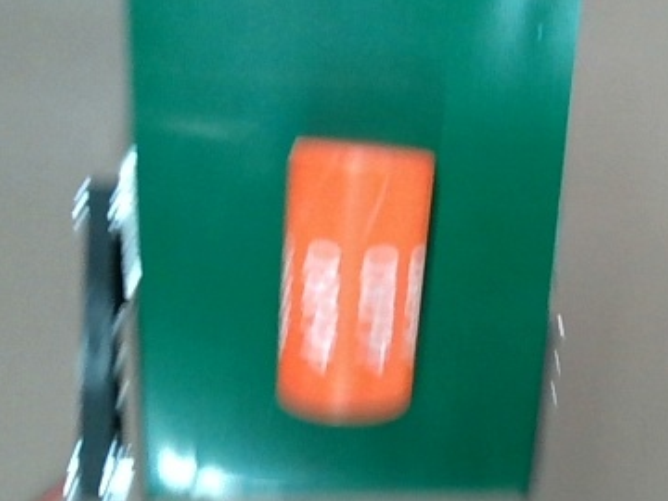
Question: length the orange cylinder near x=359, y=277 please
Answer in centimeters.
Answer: ~10.0 centimeters

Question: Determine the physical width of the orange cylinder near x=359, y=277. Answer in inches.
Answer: ~1.9 inches

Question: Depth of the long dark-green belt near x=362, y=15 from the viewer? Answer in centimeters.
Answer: ~23.7 centimeters

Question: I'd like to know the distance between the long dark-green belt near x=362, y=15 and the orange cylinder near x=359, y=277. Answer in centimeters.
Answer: ~8.6 centimeters

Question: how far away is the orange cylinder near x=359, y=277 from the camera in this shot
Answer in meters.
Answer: ~0.241 meters

